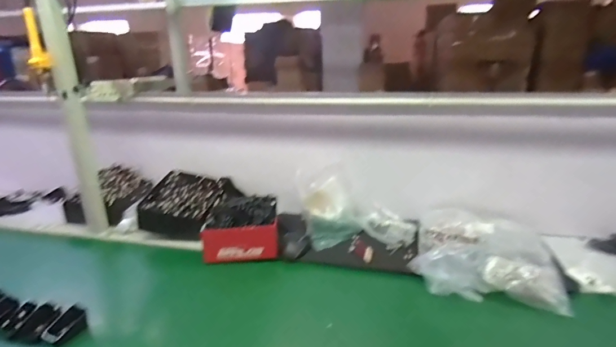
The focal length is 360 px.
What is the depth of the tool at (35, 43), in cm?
90.4
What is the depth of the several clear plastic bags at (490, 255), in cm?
86.4
